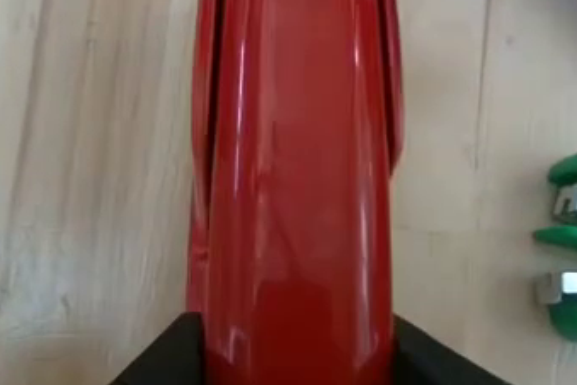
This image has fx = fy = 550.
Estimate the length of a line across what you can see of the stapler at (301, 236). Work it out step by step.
Actual size ≈ 3.5 cm
Endpoints: (192, 235), (389, 238)
Size in the image = sqrt((389 - 192)^2 + (238 - 235)^2) = 197 px
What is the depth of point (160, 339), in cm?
9.0
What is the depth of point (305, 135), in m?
0.092
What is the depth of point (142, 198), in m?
0.141
